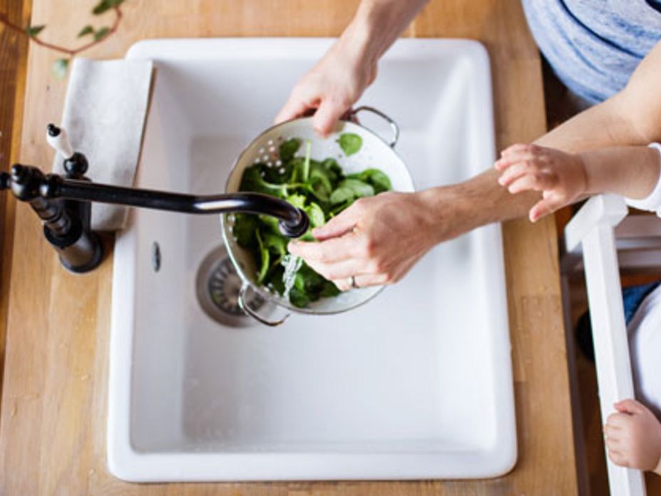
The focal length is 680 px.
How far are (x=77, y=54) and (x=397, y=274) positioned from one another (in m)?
0.55

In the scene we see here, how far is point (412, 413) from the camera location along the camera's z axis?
104 centimetres

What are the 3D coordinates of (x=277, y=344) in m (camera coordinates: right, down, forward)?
(-0.08, 0.15, 1.07)

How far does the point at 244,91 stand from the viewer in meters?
1.05

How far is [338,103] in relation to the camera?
93 cm

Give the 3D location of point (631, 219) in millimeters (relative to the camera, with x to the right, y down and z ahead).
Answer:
(460, -44, 1043)

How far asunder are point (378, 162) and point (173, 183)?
1.10 ft

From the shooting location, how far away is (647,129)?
35.4 inches

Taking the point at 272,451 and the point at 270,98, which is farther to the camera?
the point at 270,98

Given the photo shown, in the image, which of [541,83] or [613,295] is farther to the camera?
[541,83]

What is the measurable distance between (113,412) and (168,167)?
0.40 meters

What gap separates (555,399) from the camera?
0.87 metres

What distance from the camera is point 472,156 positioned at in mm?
982

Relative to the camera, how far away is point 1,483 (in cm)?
82

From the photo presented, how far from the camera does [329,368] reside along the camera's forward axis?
106 centimetres

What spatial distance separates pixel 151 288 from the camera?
949 millimetres

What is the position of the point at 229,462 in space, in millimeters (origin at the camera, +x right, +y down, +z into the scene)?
(-122, 258, 820)

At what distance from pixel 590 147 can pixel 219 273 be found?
60 cm

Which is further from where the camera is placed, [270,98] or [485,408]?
[270,98]

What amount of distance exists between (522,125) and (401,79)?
202mm

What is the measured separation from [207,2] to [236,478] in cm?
66
